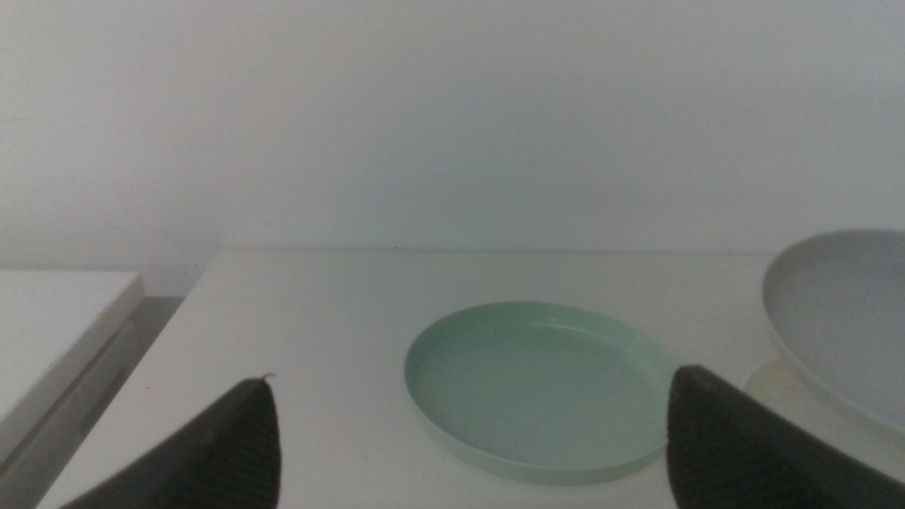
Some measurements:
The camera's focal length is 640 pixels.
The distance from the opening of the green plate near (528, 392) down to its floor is 1.5 cm.
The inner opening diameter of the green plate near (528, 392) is 17.6 cm.
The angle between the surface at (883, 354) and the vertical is 86 degrees.
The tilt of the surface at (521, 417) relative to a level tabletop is 0 degrees.
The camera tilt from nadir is 65 degrees.
